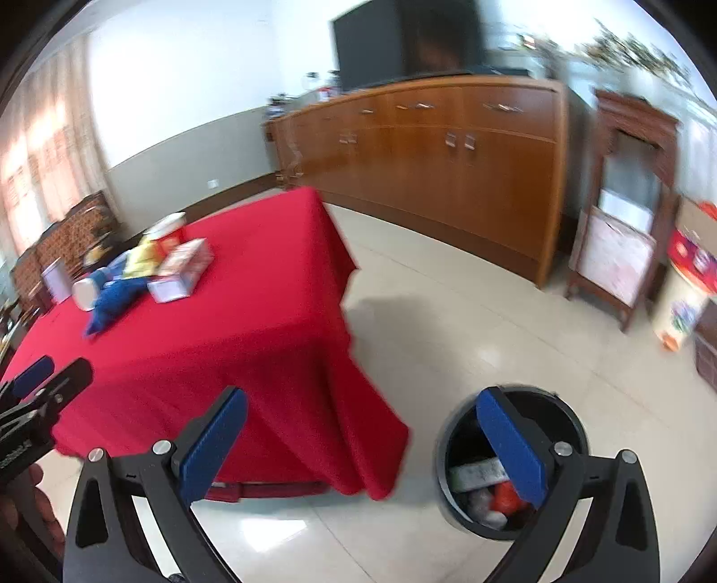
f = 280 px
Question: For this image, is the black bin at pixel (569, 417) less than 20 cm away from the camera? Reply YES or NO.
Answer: NO

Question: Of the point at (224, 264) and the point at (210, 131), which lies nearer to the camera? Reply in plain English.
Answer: Closer: the point at (224, 264)

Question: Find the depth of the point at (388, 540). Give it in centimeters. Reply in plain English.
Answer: That's 39.7 cm.

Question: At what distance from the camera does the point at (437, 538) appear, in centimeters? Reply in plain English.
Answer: The depth is 38.2 cm.

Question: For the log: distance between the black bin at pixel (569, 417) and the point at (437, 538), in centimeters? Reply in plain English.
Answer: About 33.8 cm apart.

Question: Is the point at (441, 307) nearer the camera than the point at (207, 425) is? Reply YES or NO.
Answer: NO

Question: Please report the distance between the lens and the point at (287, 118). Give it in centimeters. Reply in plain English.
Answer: 172.8 cm or so.

